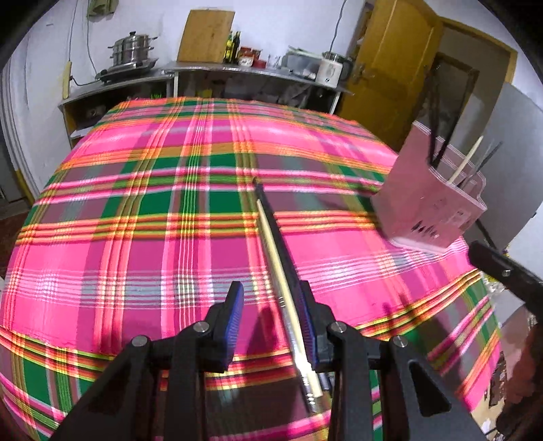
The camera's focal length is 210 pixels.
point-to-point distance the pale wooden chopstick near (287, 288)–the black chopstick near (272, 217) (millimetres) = 79
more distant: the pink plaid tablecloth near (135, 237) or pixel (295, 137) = pixel (295, 137)
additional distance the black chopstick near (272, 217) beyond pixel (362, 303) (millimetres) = 43
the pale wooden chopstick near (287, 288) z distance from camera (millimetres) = 169
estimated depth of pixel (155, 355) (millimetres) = 61
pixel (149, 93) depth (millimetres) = 821
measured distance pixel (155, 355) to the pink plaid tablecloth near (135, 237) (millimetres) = 140
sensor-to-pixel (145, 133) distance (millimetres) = 285
